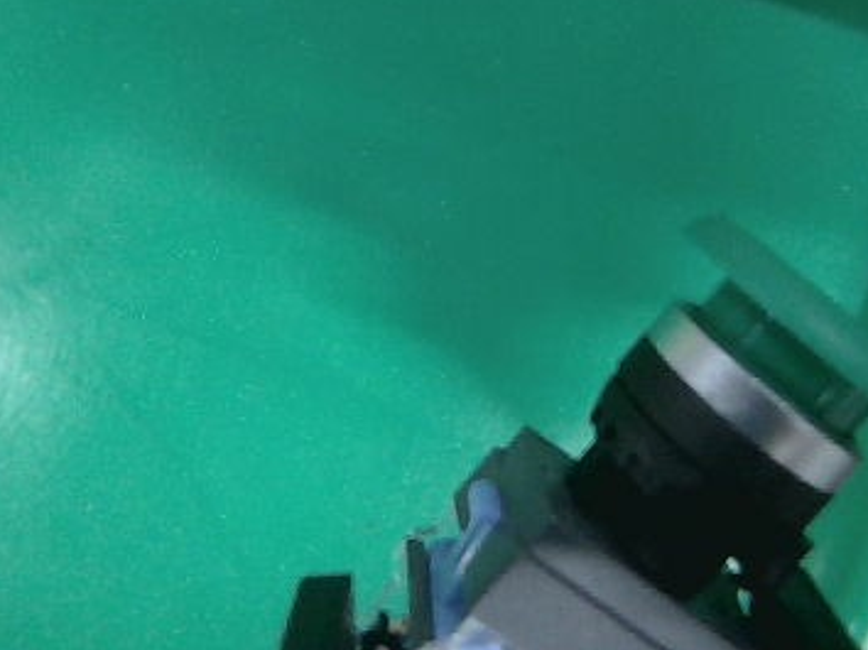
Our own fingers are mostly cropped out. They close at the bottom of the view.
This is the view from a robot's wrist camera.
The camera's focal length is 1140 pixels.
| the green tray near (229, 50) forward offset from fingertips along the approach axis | 6.3 cm |
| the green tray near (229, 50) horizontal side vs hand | left |
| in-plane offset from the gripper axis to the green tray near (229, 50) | left 5.6 cm / up 8.3 cm |
